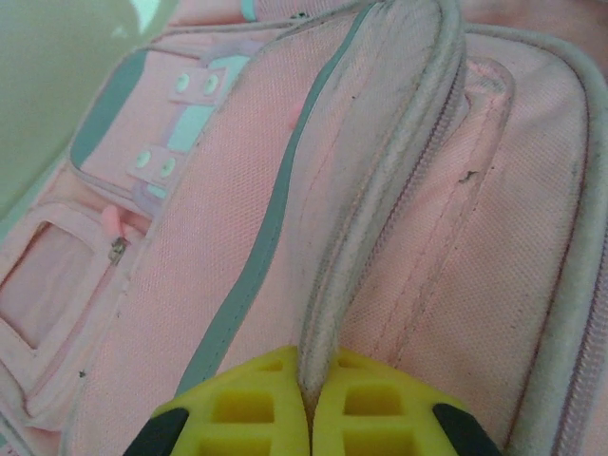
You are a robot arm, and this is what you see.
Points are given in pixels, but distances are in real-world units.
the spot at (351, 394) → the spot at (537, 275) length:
0.057 m.
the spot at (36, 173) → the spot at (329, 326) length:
0.413 m.
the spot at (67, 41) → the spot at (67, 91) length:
0.047 m.
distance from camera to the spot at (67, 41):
0.343 m.
